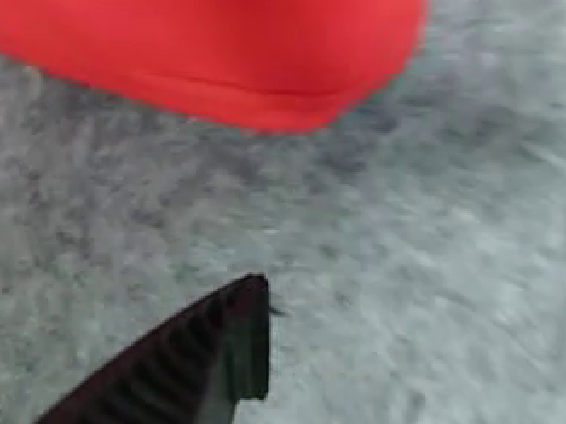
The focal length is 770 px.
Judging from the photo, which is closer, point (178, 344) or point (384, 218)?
point (178, 344)

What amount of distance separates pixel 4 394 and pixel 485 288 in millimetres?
101

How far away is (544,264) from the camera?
16.2 cm

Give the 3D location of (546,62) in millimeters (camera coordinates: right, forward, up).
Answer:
(59, 165, 33)

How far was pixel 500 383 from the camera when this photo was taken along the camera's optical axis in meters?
0.160

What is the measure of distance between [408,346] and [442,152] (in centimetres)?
4.2

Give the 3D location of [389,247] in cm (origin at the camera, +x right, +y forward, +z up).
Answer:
(2.3, 16.4, -0.8)

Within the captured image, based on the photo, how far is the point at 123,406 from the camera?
98 mm

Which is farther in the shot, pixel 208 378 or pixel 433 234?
pixel 433 234

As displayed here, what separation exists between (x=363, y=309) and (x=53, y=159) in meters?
0.074

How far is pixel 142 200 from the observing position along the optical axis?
16.9 cm

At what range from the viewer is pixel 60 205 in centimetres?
17.0

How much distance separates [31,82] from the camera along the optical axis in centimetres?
17.3

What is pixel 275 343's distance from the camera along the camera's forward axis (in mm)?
164

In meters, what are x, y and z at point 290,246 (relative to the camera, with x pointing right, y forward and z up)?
(0.002, 0.165, -0.007)

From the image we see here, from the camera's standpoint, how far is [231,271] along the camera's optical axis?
16.6 cm

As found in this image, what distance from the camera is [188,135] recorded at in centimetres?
17.0

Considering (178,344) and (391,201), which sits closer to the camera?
(178,344)

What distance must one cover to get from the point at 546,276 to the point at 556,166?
0.024m

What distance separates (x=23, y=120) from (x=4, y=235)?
0.99 inches

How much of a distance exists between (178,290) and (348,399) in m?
0.042
